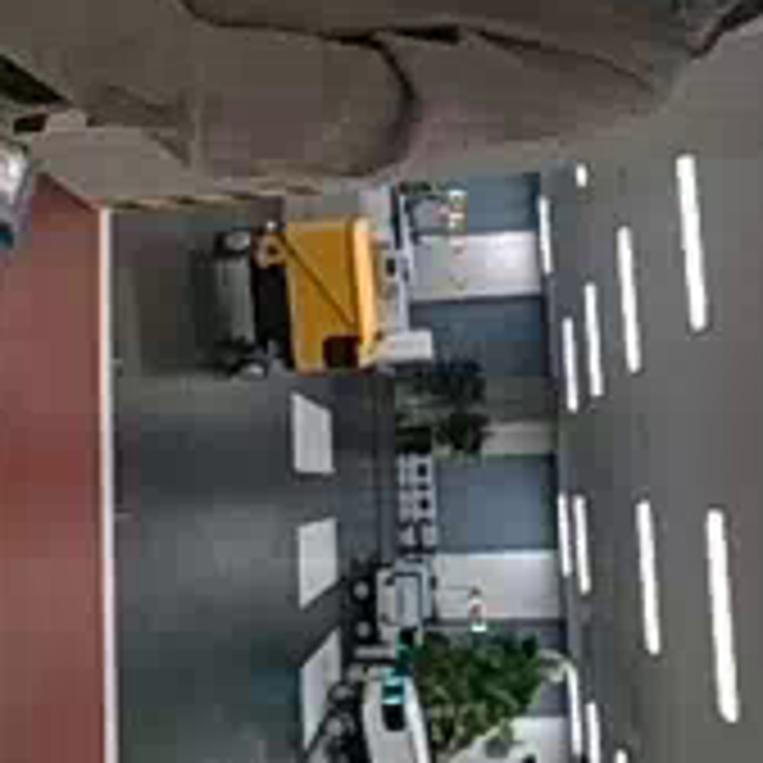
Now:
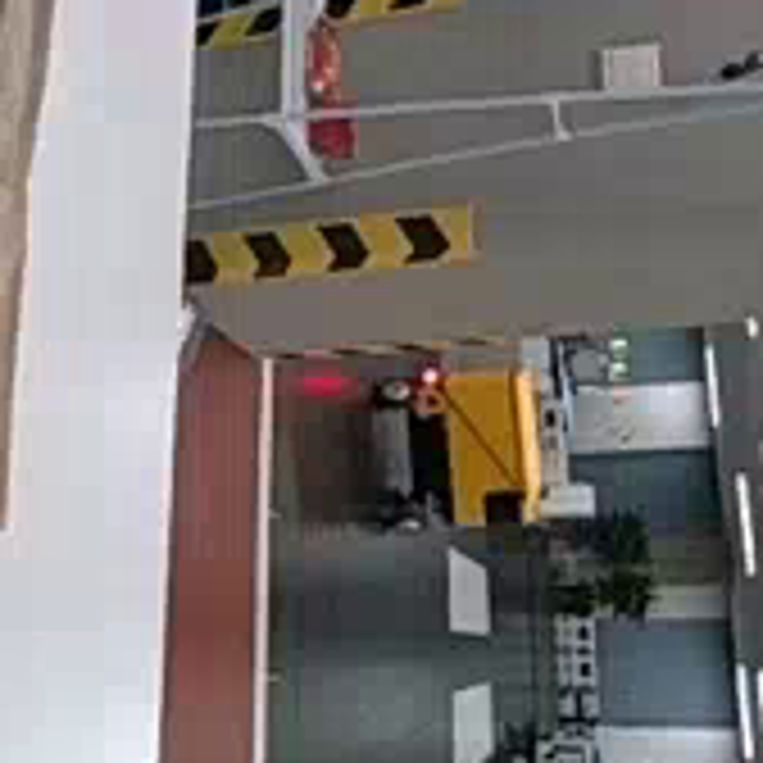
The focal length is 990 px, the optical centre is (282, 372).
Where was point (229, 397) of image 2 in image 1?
[67, 248]
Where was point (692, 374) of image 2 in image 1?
[526, 224]
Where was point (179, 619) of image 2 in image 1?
[24, 464]
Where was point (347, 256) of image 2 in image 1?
hidden
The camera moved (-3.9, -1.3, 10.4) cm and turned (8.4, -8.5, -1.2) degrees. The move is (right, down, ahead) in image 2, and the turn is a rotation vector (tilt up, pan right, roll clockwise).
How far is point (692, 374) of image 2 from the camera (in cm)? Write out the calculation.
Same point in image 1: (526, 224)
Lens distortion: small
With the camera's turn undone = (526, 224) rotated by (-8.4, 8.5, 1.2) degrees = (687, 374)
Disparity in x = 687 - 692 = -5 px, too small to triangulate
Estimated depth ~ 1238.3 cm
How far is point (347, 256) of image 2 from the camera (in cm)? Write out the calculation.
Same point in image 1: hidden, so can't triangulate
Estimated depth ~ 231.7 cm
